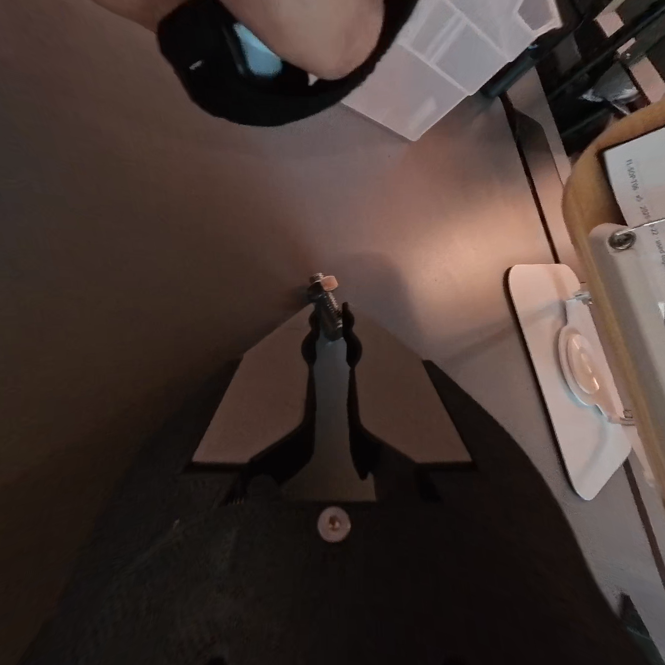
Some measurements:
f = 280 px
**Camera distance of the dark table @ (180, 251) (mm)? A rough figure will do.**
roughly 130 millimetres

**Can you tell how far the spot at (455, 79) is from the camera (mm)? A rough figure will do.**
roughly 188 millimetres

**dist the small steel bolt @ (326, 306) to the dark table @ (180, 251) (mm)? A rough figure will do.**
roughly 74 millimetres

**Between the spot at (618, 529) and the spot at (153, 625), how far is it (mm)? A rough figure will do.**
roughly 409 millimetres

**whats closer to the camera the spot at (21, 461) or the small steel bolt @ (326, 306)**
the spot at (21, 461)

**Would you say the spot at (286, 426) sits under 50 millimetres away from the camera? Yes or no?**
no

